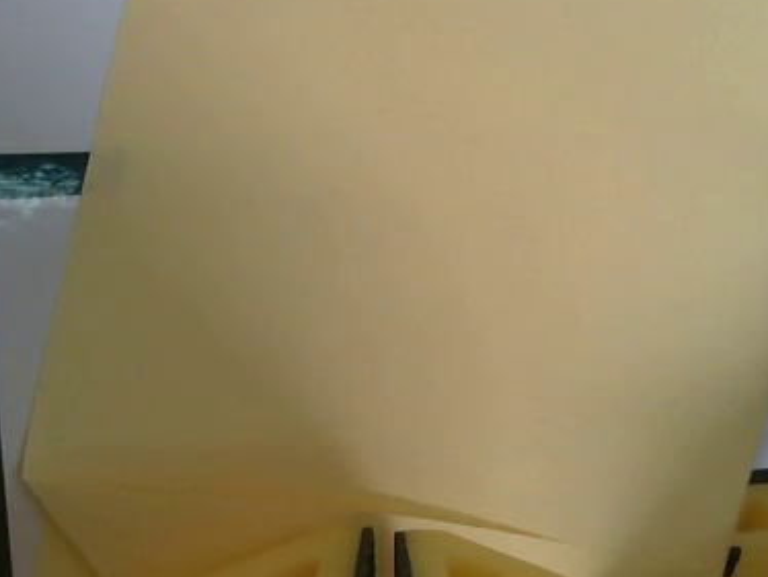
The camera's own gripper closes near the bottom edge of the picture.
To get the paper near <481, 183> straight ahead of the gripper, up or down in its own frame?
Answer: Up
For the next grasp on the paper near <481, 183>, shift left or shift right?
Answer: Right
